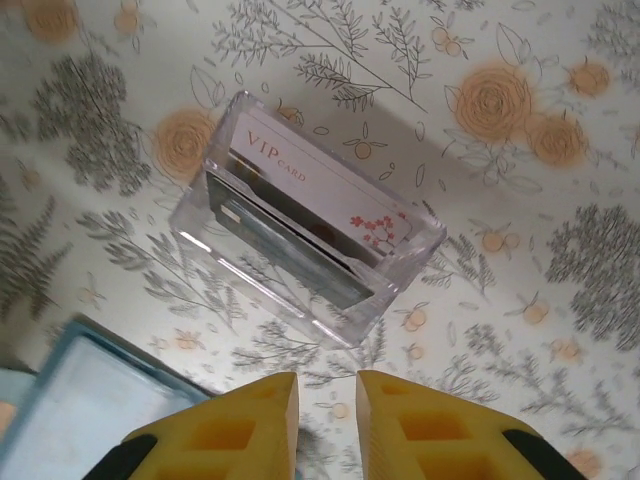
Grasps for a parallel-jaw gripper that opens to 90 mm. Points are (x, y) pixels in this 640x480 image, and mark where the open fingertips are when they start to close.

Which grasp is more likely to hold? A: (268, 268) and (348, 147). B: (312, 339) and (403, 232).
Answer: A

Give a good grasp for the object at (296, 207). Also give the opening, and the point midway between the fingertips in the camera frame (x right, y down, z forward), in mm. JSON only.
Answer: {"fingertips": [[277, 276], [362, 155]], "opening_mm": 70, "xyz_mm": [-1, -11, 185]}

